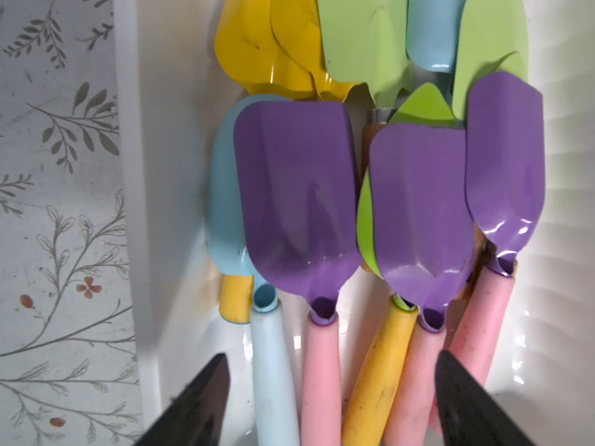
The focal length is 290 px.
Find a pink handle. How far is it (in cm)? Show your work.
Pixel: (320, 372)
Edges: (302, 387), (340, 388)
Size in pixels = √((340 - 302)² + (388 - 387)²) = 38 px
True size ≈ 2.1 cm
Distance = focal length · true size / size in pixels = 290 · 2.1 / 38 = 16.0 cm
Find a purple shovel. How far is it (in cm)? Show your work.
Pixel: (424, 240)
Edges: (418, 125), (431, 401)
Size in pixels = √((431 - 418)² + (401 - 125)²) = 276 px
True size ≈ 14.8 cm
Distance = focal length · true size / size in pixels = 290 · 14.8 / 276 = 15.6 cm
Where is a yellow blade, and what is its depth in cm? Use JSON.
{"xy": [254, 59], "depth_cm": 14.3}
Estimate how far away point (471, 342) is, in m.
0.165
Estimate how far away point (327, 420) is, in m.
0.161
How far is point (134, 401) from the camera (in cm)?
17.9
